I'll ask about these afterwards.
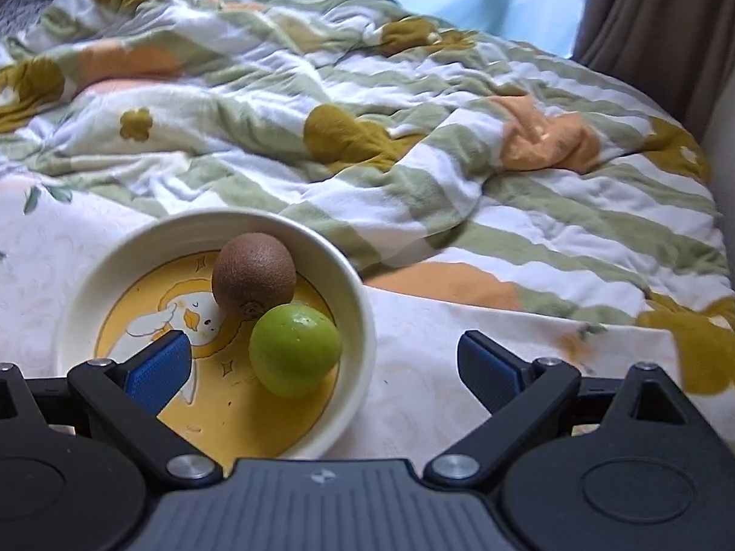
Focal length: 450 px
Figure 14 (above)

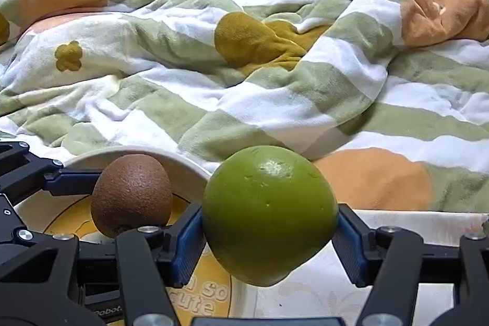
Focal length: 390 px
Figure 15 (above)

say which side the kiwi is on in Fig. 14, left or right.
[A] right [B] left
B
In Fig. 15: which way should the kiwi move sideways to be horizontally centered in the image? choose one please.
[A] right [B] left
A
